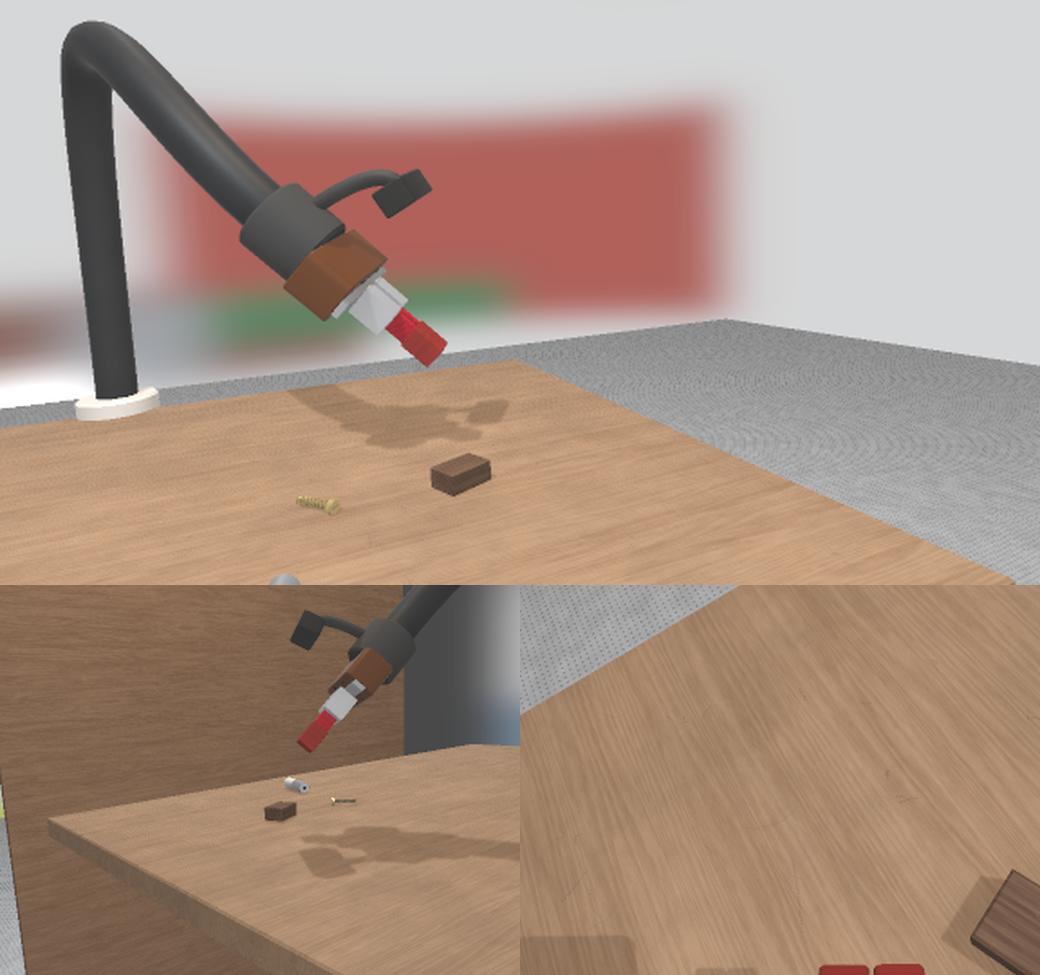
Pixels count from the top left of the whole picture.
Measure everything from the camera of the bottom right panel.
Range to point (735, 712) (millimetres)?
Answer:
Roughly 288 mm from the viewpoint.
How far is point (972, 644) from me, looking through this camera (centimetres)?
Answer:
Point (972, 644) sits about 26.4 cm away.
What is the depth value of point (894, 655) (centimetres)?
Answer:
It's 27.4 cm away.
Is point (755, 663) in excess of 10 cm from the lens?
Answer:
Yes
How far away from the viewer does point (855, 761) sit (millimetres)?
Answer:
About 258 mm.
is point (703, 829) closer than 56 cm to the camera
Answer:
Yes
